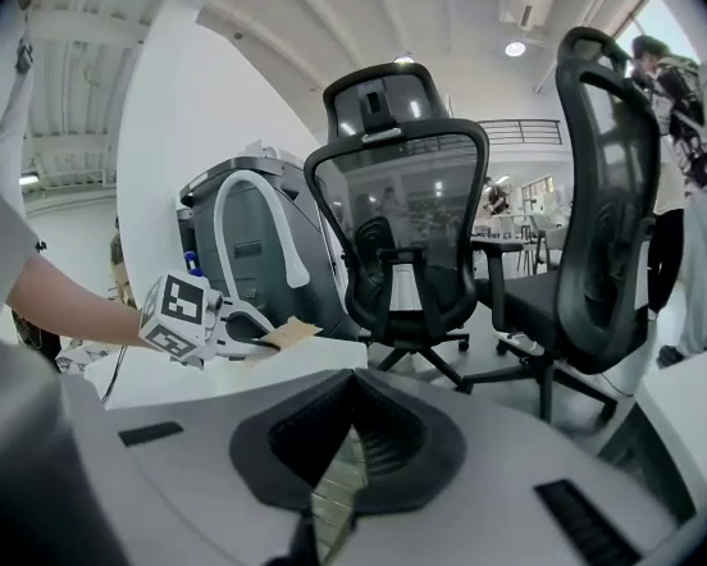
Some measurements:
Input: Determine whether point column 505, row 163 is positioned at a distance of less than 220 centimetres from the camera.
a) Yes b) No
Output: b) No
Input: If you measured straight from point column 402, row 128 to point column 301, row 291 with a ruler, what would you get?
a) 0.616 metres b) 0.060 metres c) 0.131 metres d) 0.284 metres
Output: a) 0.616 metres
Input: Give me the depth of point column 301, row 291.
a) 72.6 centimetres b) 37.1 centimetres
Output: a) 72.6 centimetres
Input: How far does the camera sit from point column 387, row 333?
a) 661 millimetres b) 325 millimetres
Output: a) 661 millimetres
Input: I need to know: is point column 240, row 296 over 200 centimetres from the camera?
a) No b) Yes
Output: a) No
